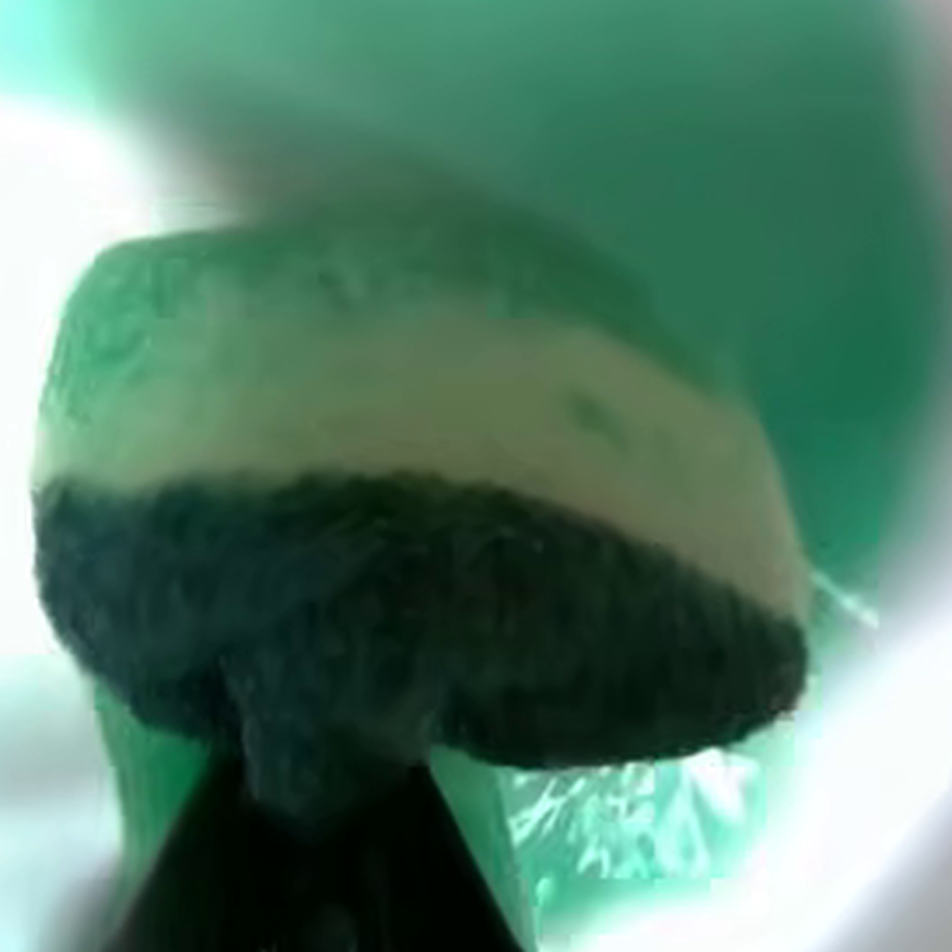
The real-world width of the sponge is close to 42 mm.
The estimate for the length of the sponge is 64 mm.
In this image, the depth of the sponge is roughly 84 mm.
